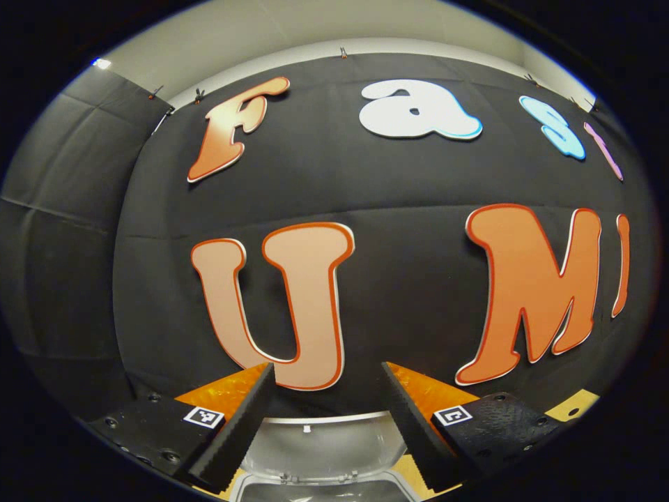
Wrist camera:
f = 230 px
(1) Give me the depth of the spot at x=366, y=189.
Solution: 353 millimetres
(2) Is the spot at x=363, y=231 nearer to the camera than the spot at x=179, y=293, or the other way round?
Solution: The spot at x=363, y=231
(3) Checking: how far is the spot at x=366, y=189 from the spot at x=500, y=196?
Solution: 238 millimetres
